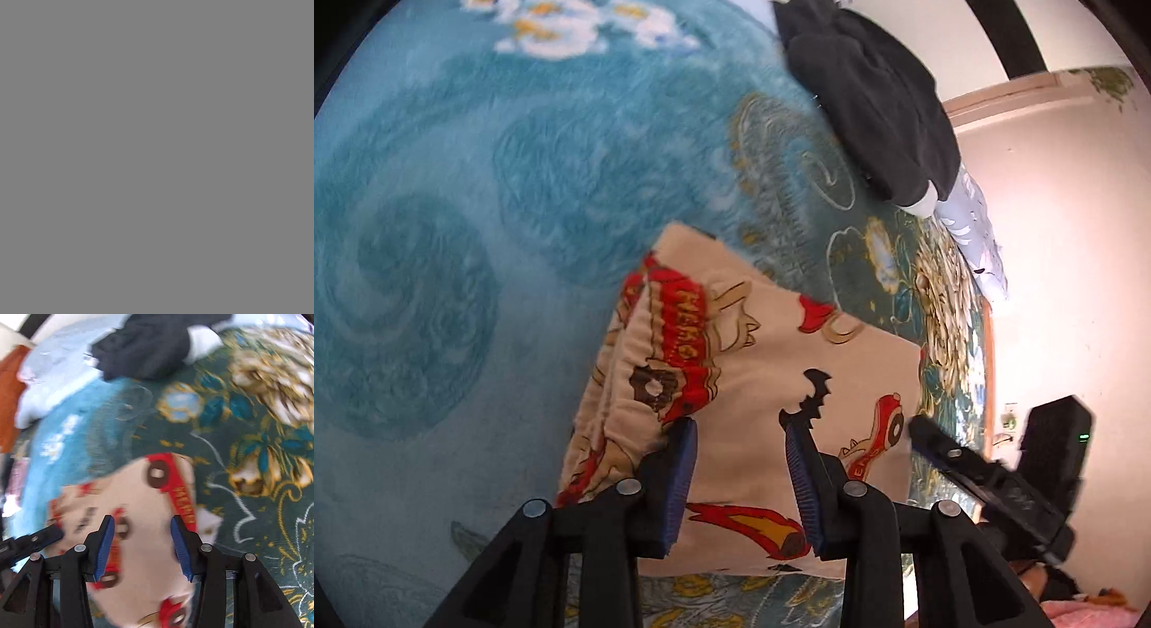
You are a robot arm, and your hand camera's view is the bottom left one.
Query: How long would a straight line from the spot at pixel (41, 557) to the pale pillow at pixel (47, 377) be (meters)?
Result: 0.731 meters.
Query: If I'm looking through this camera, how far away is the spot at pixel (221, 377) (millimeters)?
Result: 197 millimeters.
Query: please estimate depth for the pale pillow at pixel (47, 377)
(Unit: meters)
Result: 0.453 meters.
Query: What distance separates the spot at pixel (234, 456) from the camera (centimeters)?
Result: 15.5 centimeters.
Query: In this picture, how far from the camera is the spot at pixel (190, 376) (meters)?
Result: 0.224 meters.
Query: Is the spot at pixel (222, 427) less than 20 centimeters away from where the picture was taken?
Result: Yes.
